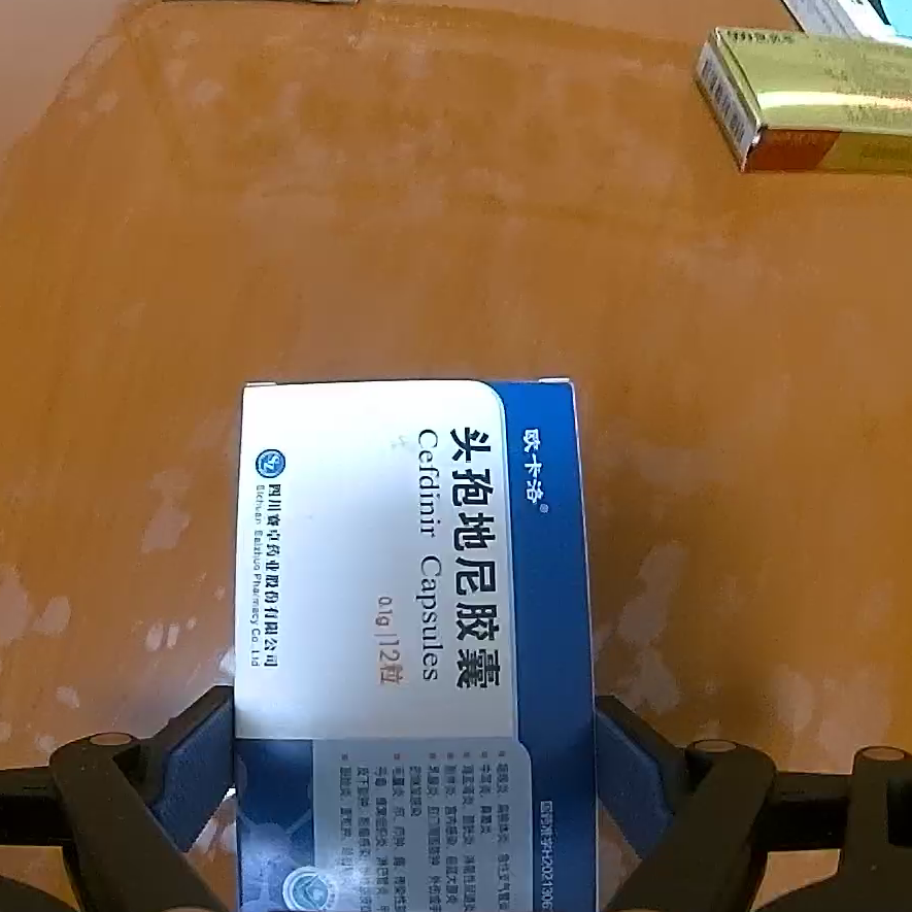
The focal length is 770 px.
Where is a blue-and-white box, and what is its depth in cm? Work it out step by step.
Pixel: (410, 525)
Edges: (234, 662), (590, 652)
Size in the image = √((590 − 234)² + (662 − 652)²) = 356 px
Physical size ≈ 6.2 cm
Distance = focal length × physical size ÷ size in the image = 770 × 6.2 ÷ 356 = 13.4 cm
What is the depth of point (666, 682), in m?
0.16
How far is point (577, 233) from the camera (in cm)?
17.3
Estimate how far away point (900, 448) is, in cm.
16.7
